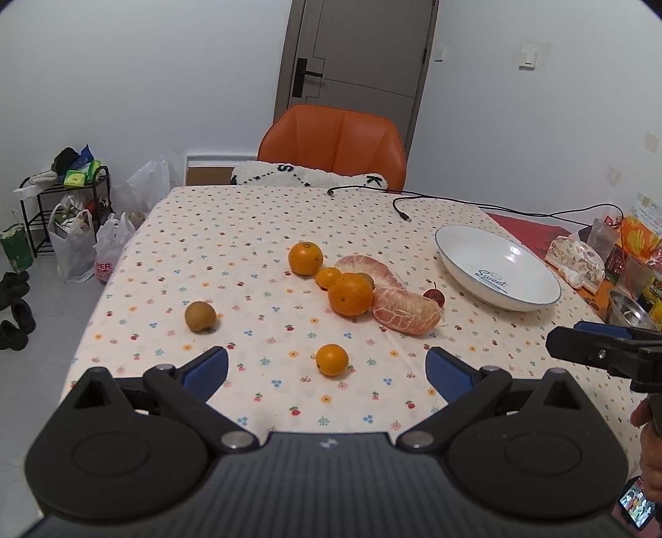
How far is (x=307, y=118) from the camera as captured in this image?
3.068ft

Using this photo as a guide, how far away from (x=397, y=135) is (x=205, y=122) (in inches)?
45.35

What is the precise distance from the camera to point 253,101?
1486mm

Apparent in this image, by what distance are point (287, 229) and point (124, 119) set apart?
5.336 ft

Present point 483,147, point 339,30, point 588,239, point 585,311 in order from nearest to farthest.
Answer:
point 585,311 < point 588,239 < point 483,147 < point 339,30

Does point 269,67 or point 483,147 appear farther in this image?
point 269,67

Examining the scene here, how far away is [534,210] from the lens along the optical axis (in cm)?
100.5

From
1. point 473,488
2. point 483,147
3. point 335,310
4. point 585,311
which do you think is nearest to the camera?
point 473,488

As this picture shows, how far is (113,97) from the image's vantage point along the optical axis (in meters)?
1.202

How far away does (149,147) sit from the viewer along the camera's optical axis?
1447mm

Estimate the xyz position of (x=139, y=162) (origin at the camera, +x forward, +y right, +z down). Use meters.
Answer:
(1.474, -1.111, -0.674)

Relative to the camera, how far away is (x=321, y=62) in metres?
1.432

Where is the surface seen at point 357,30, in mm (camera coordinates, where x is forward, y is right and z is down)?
(1348, 164, -1414)

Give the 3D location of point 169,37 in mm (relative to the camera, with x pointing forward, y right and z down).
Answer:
(1120, -863, -1301)

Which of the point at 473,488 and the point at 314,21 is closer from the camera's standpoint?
the point at 473,488

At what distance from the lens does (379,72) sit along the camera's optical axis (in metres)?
1.529

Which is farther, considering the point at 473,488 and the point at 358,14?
the point at 358,14

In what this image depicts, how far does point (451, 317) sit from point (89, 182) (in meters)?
1.817

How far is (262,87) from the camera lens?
145.3 centimetres

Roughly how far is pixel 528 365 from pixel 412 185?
1754mm

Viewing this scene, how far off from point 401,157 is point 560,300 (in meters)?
0.667

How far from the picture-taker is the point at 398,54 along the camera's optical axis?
4.852 feet

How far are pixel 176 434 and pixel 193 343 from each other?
0.200 meters
